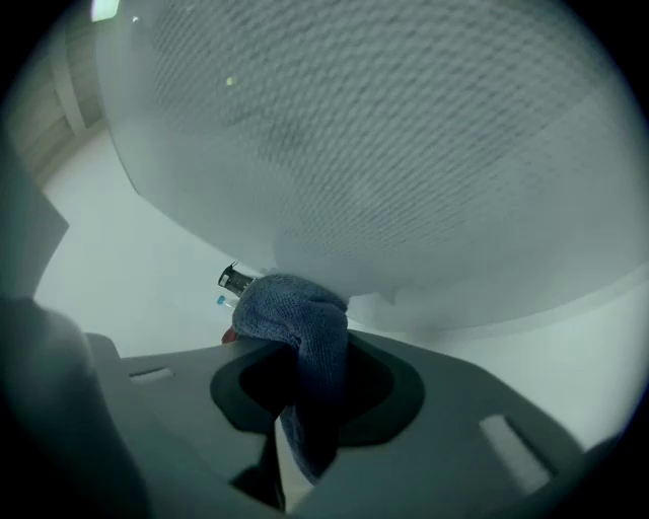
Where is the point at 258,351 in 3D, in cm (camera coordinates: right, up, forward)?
(-3.2, -4.6, 6.5)

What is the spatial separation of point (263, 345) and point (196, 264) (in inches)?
22.57

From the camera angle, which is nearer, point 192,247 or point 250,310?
point 250,310

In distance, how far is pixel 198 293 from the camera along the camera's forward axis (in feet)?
1.439

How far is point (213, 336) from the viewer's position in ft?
1.391

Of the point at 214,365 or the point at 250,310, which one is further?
the point at 250,310

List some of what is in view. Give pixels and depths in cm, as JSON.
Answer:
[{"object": "blue cloth", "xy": [289, 310], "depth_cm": 7.7}]

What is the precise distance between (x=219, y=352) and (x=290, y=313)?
0.132 feet

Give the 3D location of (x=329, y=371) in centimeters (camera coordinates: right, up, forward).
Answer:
(0.3, -5.8, 6.7)

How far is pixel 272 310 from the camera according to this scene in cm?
8.0

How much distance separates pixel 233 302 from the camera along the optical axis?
0.474 meters

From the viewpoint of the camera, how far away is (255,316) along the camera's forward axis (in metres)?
0.084

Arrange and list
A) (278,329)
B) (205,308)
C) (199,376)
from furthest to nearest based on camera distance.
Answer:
(205,308) > (278,329) > (199,376)

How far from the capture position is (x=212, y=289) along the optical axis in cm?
46.6

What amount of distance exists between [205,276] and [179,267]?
0.102 m

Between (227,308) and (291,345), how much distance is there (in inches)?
20.62

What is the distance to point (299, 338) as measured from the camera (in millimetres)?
74

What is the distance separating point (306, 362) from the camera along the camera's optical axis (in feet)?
0.227
